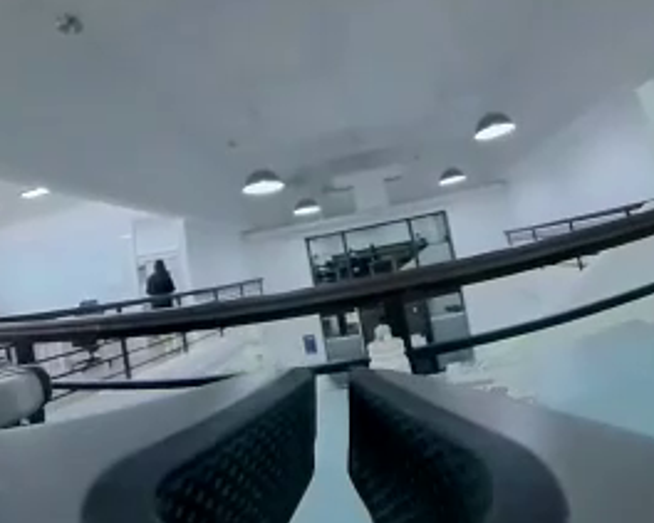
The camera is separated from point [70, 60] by 9.2 ft.
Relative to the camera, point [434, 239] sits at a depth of 23.3 ft.
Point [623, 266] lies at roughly 8.0 ft from the camera.
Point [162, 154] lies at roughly 15.0 ft from the camera.
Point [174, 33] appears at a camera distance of 9.9 ft.
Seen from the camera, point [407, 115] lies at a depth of 18.5 ft.
